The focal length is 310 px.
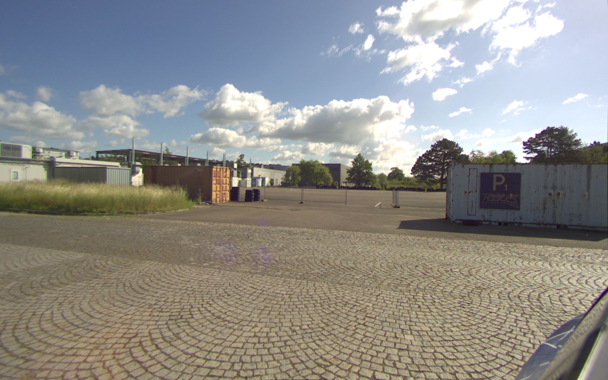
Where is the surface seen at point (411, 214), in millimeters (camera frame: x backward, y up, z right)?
(-16529, -1446, 5854)

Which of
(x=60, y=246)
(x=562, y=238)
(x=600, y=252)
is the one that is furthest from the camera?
(x=562, y=238)

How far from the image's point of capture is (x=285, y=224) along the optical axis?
12.2 meters

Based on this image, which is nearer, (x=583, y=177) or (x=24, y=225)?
(x=24, y=225)

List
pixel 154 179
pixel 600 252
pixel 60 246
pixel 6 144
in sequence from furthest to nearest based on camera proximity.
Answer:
1. pixel 6 144
2. pixel 154 179
3. pixel 600 252
4. pixel 60 246

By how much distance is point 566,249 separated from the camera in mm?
8284

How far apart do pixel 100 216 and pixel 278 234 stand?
9.44 metres

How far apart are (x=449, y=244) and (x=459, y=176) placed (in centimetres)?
622

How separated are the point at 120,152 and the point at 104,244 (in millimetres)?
66572

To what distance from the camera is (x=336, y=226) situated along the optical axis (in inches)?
458

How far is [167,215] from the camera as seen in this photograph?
14566 mm

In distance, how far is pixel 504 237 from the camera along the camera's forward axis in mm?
9868

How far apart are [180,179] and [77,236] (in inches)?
569

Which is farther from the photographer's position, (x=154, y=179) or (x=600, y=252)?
(x=154, y=179)

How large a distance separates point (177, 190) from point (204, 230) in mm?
10602

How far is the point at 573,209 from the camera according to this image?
487 inches

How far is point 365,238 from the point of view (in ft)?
29.9

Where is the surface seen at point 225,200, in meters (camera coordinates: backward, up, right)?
(-23.44, -1.03, -5.51)

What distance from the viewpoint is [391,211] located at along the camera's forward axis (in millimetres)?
18294

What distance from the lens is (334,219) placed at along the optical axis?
13.8 metres

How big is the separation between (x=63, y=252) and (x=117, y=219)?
6813mm

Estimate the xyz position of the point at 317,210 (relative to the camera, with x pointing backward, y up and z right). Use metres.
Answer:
(-18.57, -1.34, 1.02)

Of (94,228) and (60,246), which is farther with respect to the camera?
(94,228)
